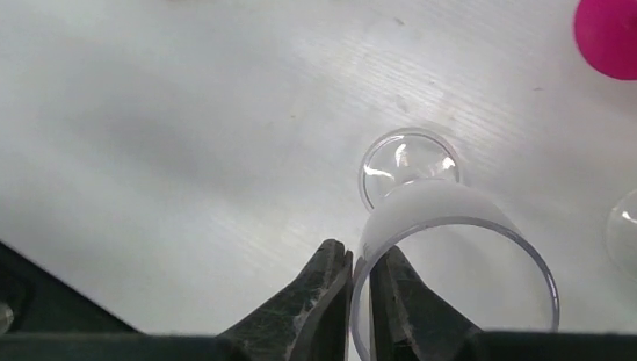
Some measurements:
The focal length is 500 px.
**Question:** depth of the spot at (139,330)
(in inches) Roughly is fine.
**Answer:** approx. 16 in

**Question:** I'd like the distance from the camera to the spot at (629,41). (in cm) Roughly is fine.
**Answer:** approx. 31 cm

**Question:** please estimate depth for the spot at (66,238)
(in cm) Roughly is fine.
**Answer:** approx. 43 cm

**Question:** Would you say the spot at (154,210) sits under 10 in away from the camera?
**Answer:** no

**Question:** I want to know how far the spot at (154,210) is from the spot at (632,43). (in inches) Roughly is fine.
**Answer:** approx. 14 in

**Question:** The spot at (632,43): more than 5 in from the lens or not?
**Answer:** yes

